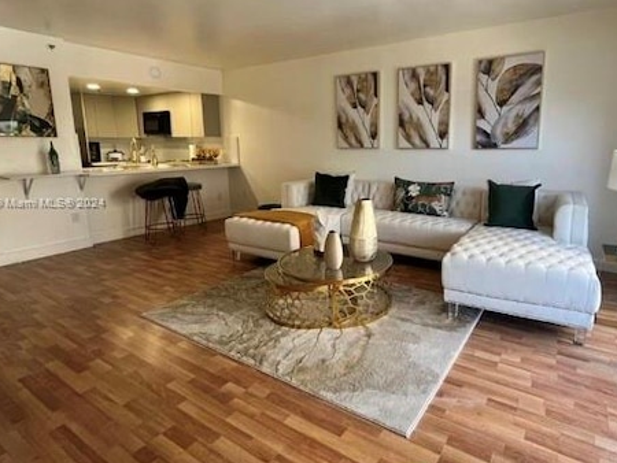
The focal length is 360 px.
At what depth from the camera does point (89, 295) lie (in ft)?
11.7

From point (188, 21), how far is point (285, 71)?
6.45ft

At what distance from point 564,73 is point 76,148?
18.5ft

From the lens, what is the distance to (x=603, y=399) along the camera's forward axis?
1732 millimetres

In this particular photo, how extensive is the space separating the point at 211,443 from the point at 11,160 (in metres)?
4.24

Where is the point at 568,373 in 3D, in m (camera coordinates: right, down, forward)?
(1.49, 0.81, 1.95)

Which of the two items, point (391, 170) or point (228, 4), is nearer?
point (228, 4)

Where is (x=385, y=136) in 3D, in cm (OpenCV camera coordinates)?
(104, -126, 458)

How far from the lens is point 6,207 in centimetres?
450

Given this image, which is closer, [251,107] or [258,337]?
[258,337]

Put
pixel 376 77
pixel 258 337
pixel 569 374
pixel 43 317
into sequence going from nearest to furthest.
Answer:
1. pixel 569 374
2. pixel 258 337
3. pixel 43 317
4. pixel 376 77

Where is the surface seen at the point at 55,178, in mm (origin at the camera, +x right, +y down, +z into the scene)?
(-2953, -666, 4803)

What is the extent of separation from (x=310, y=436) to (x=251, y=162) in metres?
5.19

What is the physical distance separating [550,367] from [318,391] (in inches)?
53.1

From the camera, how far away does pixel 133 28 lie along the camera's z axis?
4.00m

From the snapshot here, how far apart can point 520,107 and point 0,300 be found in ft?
16.9

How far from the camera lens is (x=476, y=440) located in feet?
5.23

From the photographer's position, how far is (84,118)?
6.13 metres

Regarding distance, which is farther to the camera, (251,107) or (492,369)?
(251,107)

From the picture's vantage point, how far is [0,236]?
14.8 feet

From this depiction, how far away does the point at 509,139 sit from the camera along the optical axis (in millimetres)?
3634

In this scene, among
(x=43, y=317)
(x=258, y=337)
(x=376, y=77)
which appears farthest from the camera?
(x=376, y=77)

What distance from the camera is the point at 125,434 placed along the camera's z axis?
1887 millimetres
